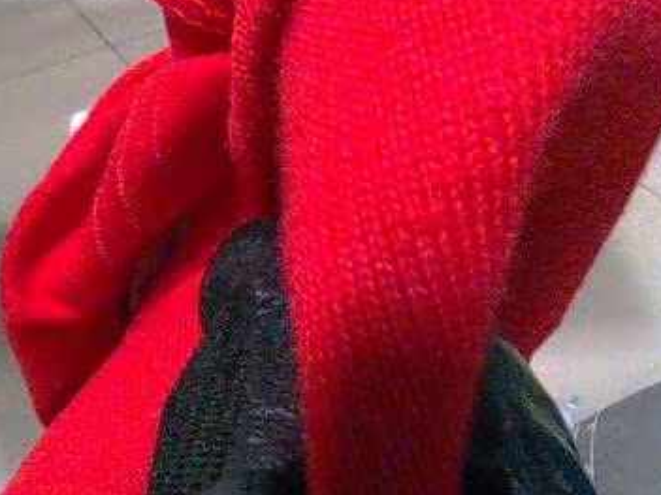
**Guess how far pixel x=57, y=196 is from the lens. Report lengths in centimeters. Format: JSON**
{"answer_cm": 13.7}

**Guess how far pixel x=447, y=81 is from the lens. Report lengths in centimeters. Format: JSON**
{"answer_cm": 5.4}

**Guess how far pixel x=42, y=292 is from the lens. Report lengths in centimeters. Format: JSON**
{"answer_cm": 14.3}

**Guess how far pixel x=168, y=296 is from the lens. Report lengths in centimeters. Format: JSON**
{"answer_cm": 11.8}

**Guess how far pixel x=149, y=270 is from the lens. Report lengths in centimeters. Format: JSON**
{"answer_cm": 12.4}

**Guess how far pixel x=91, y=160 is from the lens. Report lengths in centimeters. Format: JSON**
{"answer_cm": 12.9}

